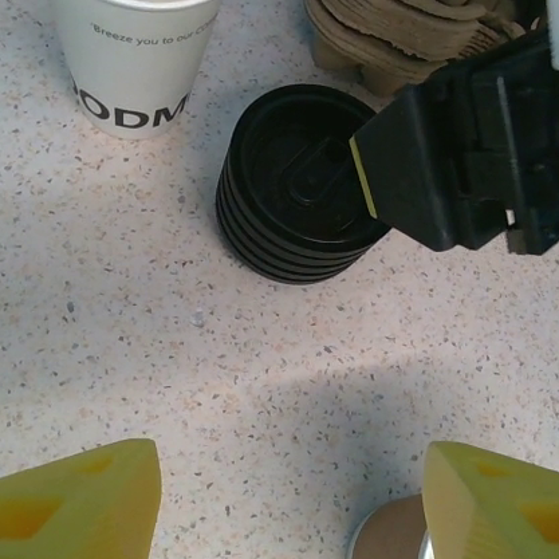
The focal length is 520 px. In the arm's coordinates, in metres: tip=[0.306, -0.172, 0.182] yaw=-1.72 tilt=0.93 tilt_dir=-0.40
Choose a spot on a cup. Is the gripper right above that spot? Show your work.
Cup: at (133, 15)
Where the gripper would land: (178, 488)
Offset right in the picture ≈ -0.045 m
Offset up in the picture ≈ 0.172 m
Picture right, in the arm's axes = (cos(yaw), sin(yaw)) = (cos(-1.72), sin(-1.72)) = (-0.149, -0.989)
Picture up, in the arm's axes = (-sin(yaw), cos(yaw)) = (0.989, -0.149)
Move = offset right * picture right + offset up * picture up = -0.045 * (-0.149, -0.989) + 0.172 * (0.989, -0.149) = (0.177, 0.019) m
New position = tip + move = (0.306, -0.172) + (0.177, 0.019) = (0.483, -0.153) m
Length of the move = sqrt(0.177^2 + 0.019^2) = 0.178 m
Lined up (within 0.02 m)? 0.178 >= 0.02, so no
